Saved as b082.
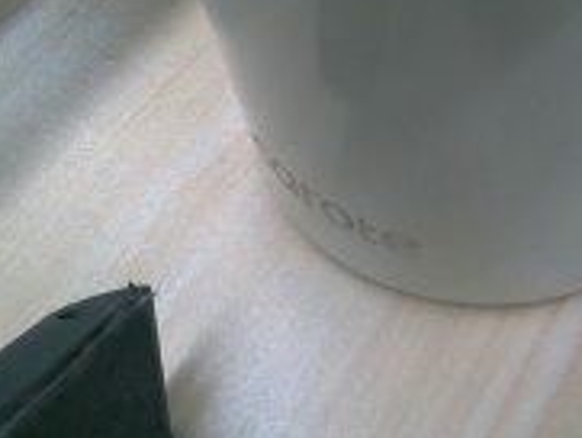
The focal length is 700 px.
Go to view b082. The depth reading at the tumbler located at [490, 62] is 5.9 cm.
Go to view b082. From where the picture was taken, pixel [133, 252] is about 11.5 cm away.
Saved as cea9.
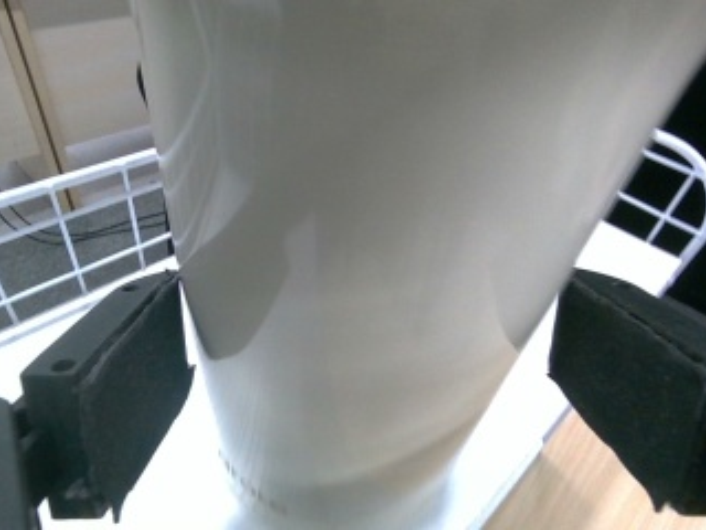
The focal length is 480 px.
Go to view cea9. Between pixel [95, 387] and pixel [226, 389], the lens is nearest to pixel [95, 387].
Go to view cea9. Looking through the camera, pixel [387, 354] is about 7.3 cm away.
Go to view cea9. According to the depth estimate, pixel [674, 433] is 7.1 cm from the camera.
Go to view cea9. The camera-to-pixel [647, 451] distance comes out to 7.6 cm.
